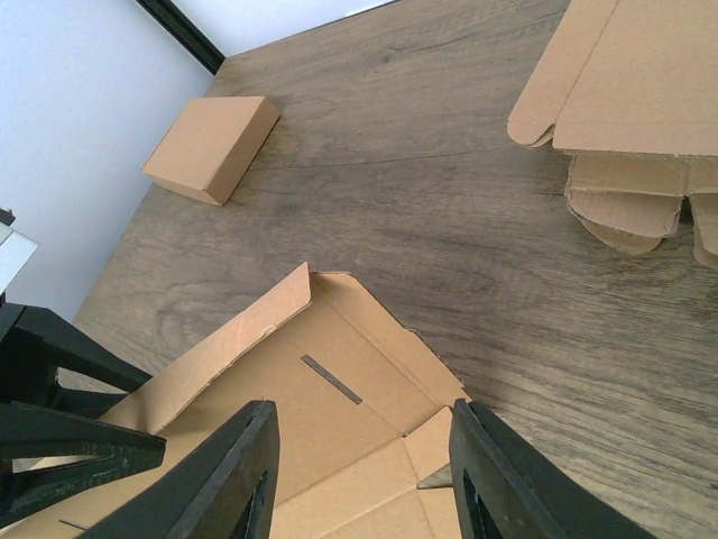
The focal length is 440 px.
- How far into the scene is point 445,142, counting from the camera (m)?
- roughly 0.357 meters
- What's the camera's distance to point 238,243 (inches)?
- roughly 18.1 inches
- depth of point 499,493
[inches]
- roughly 2.7 inches
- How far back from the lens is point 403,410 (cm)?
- roughly 24.3 centimeters
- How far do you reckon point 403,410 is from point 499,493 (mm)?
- roughly 178 millimeters
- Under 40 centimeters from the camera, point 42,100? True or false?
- false
